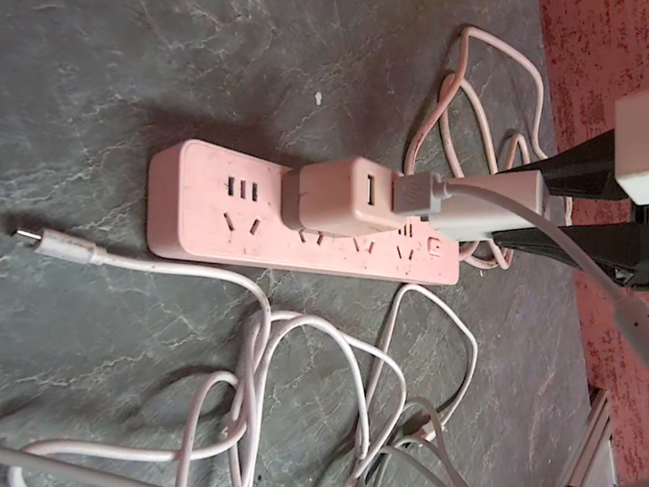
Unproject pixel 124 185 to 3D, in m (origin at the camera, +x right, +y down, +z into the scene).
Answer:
(-0.080, -0.021, 0.221)

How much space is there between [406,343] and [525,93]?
1.167 ft

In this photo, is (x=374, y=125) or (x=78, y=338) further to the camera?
(x=374, y=125)

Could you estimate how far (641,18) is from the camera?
0.633 metres

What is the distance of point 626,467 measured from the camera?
2.484 ft

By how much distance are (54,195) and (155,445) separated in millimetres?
101

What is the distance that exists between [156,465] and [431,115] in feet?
0.963

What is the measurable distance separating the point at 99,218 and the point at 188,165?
40mm

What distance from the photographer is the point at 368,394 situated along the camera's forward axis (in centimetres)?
32.2

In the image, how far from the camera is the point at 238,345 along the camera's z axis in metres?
0.256

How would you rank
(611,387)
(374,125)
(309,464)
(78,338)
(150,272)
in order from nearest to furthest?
(78,338)
(150,272)
(309,464)
(374,125)
(611,387)

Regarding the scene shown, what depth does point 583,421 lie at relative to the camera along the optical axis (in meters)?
0.659

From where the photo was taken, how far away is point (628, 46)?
0.648 metres

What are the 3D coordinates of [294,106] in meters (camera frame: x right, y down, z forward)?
(-0.016, -0.071, 0.298)

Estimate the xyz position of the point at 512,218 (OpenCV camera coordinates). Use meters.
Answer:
(0.096, -0.012, 0.257)

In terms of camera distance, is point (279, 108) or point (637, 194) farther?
point (279, 108)

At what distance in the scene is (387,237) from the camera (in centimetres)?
30.6

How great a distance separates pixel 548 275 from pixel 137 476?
0.518 metres

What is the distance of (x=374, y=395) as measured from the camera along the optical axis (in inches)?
13.07

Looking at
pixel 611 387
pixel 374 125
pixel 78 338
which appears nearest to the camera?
pixel 78 338

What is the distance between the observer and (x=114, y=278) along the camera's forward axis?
0.215 metres

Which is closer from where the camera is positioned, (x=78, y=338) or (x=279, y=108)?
(x=78, y=338)

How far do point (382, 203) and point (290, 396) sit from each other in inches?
4.52
